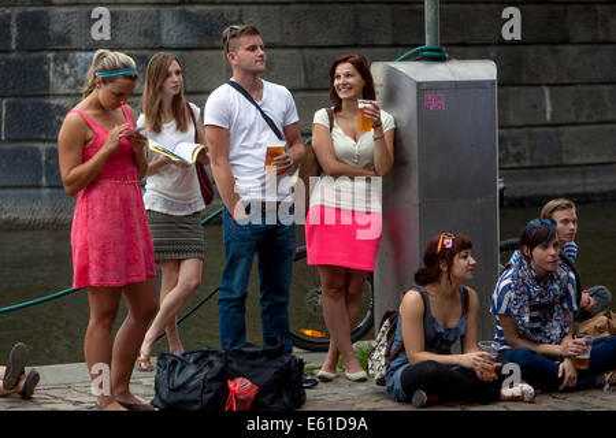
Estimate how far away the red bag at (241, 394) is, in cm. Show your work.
Endpoints: (228, 389), (259, 389)
Real span ≈ 13.6 cm
Span in pixels = 259 − 228 = 31 px
Focal length ≈ 2180 px
Depth = focal length × real span ÷ span in pixels = 2180 × 13.6 ÷ 31 = 956.4 cm
